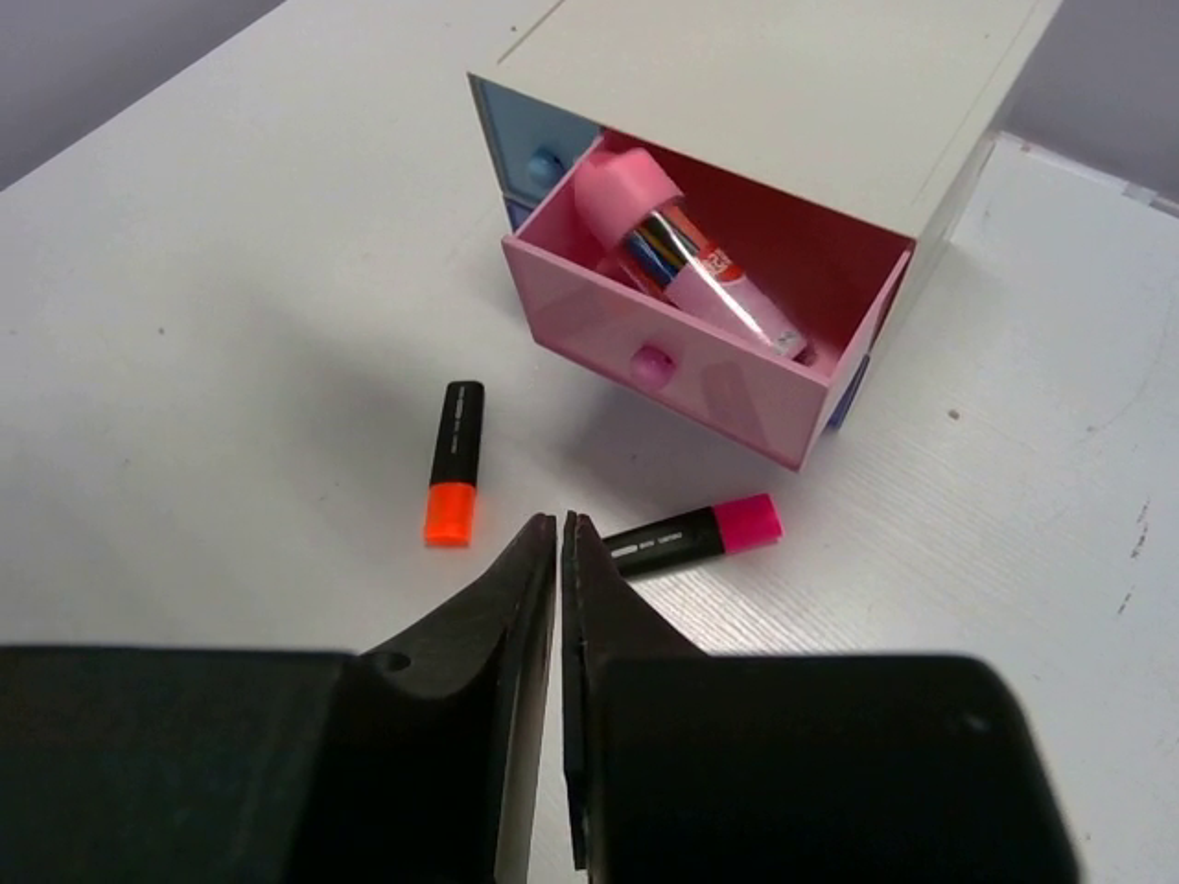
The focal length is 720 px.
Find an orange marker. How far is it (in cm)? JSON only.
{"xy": [461, 428], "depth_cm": 43.2}
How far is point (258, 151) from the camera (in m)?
0.593
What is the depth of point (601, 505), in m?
0.415
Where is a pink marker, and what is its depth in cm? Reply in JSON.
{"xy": [726, 529], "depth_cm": 38.3}
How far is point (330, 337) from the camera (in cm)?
49.4
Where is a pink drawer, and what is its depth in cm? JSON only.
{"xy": [833, 266], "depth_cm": 31.8}
